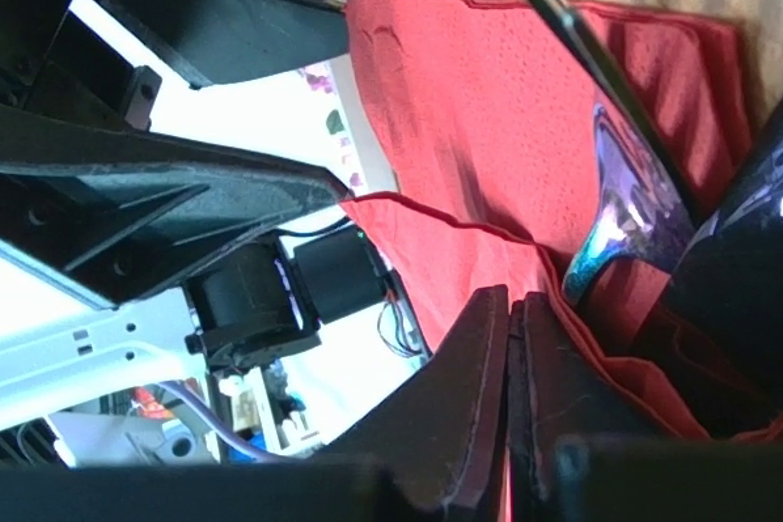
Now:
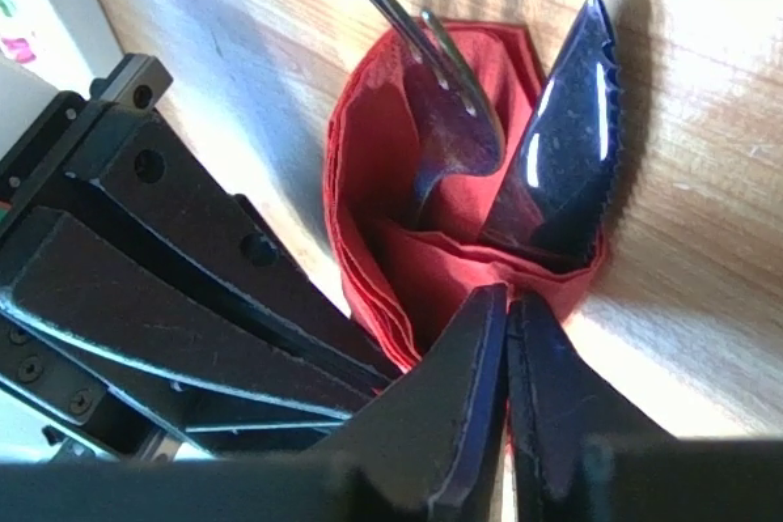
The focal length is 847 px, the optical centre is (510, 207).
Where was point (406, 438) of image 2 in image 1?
on the gripper
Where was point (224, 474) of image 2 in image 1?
on the gripper
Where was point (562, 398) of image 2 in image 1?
on the gripper
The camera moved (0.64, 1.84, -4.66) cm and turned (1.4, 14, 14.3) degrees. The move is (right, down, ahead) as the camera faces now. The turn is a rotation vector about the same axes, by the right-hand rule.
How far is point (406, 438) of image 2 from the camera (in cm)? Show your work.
Same point in image 1: it moves with the camera, so can't triangulate
Estimated depth: about 8.2 cm
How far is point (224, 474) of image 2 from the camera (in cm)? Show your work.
Same point in image 1: it moves with the camera, so can't triangulate
Estimated depth: about 3.4 cm
